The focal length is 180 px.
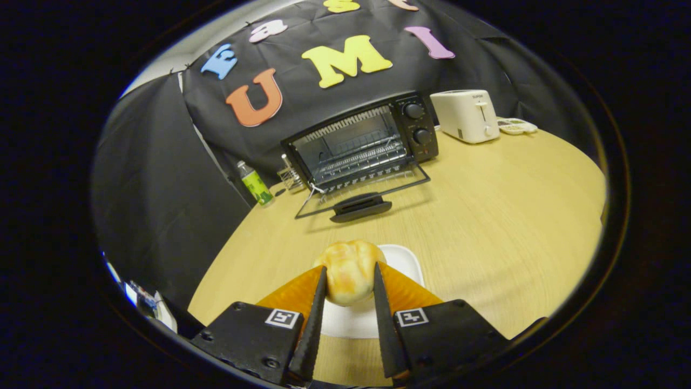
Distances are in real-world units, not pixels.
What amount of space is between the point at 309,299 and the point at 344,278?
37mm

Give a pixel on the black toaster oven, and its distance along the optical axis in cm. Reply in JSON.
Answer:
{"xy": [362, 141], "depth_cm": 52.7}

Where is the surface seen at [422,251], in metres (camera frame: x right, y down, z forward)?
(0.092, 0.072, 0.201)

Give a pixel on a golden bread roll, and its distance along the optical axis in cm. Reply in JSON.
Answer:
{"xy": [349, 270], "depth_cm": 12.5}

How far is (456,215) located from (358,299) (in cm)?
19.0

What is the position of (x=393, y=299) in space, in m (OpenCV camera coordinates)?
(0.025, 0.064, 0.085)

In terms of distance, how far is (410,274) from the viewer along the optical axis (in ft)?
0.584

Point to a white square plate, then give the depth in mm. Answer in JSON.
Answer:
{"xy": [403, 260], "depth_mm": 200}

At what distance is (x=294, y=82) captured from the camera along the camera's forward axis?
57.3 cm

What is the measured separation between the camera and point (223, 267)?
376mm

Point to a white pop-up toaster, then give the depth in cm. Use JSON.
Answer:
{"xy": [467, 115], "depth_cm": 29.7}

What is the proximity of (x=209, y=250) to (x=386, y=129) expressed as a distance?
0.969m

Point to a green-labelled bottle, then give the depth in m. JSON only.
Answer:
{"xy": [254, 183], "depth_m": 0.540}

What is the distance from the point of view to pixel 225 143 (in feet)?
2.339

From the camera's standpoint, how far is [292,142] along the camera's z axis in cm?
36.6

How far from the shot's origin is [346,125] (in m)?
0.328

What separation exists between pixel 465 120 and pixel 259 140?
0.813 metres

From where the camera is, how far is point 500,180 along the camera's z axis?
221 mm

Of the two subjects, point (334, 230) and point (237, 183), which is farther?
point (237, 183)

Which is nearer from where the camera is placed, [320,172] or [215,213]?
[320,172]

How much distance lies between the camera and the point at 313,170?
43.8 cm

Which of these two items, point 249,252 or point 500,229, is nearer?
point 500,229

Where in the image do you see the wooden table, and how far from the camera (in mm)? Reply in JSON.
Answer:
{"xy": [486, 205], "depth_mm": 204}
